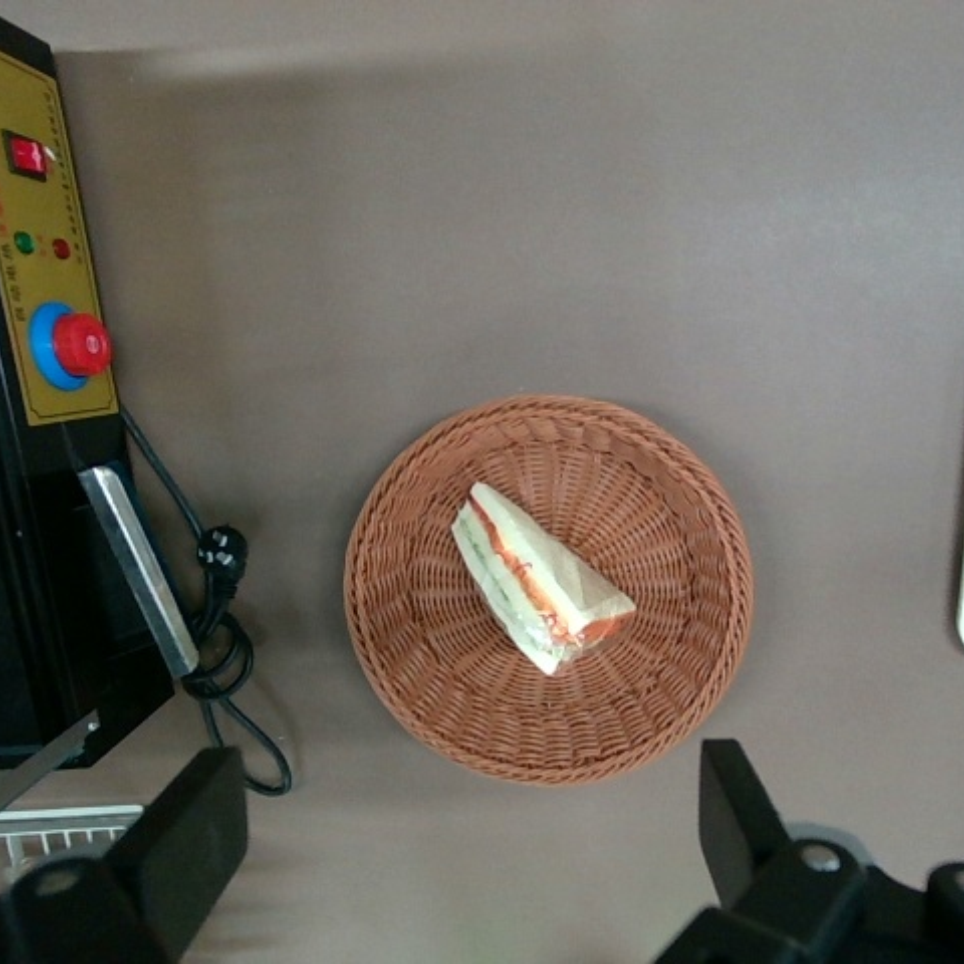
the round reddish-brown wicker basket breadth (cm) = 29.1
